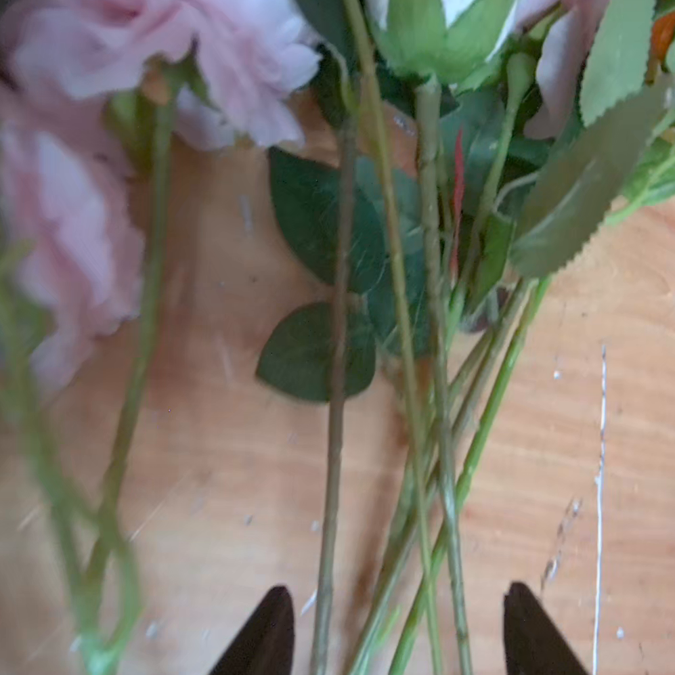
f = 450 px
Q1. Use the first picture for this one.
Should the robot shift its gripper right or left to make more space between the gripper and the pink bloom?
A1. Right.

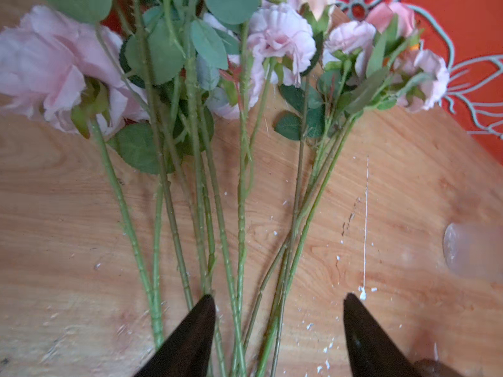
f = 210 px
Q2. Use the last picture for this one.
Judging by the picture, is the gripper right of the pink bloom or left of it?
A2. Left.

